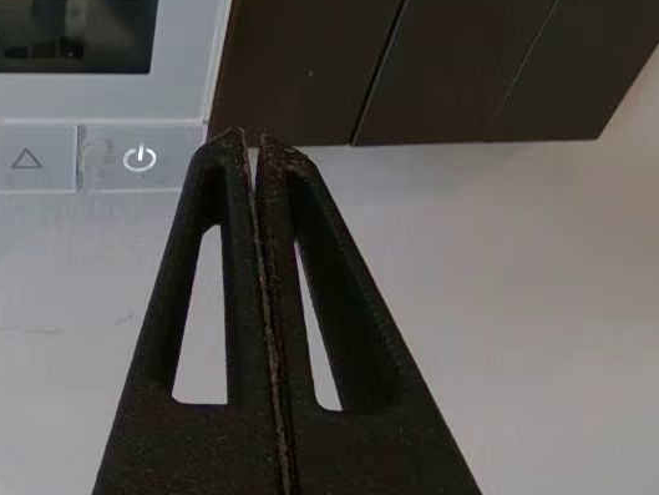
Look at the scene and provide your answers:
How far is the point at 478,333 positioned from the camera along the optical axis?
24.0 cm

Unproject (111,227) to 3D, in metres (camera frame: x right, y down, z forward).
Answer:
(-0.046, -0.004, 0.167)

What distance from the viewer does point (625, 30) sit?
15.3 centimetres

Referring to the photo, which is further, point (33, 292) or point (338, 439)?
point (33, 292)

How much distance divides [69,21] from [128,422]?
0.195 ft

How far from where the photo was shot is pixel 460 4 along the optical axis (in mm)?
135

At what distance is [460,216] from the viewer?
0.646ft

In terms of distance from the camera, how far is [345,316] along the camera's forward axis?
101 millimetres

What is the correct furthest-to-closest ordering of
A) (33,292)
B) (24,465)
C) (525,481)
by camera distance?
(525,481)
(24,465)
(33,292)

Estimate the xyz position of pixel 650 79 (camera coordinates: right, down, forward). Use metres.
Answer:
(0.066, -0.036, 0.180)

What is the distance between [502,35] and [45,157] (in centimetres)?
8.1

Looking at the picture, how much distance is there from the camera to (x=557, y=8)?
0.471 ft

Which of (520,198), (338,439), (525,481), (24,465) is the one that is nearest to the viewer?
(338,439)

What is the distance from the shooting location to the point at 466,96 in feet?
0.503

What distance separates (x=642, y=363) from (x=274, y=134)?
0.182 metres

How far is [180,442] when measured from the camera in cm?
7.9

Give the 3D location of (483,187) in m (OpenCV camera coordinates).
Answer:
(0.034, -0.014, 0.191)

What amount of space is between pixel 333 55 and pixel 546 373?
165 millimetres

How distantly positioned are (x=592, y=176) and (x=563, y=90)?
4.4 cm

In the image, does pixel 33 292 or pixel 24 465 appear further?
pixel 24 465

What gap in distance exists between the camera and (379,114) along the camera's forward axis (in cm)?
15.0

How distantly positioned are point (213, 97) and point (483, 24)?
4.7 cm
